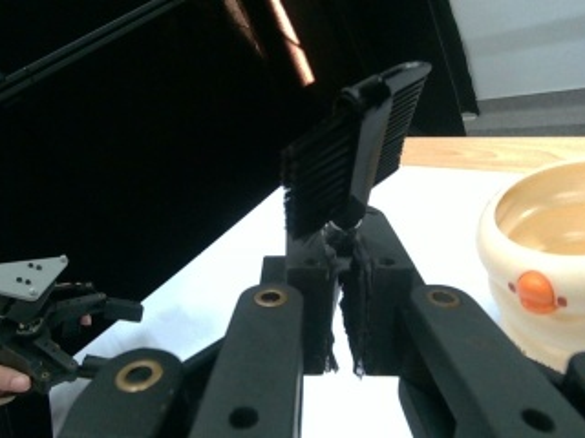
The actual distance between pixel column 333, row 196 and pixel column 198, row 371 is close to 0.042 metres.
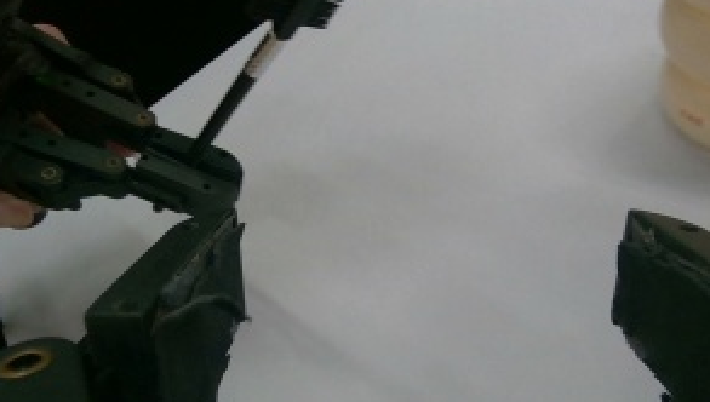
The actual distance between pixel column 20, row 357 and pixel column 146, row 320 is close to 0.016 metres.
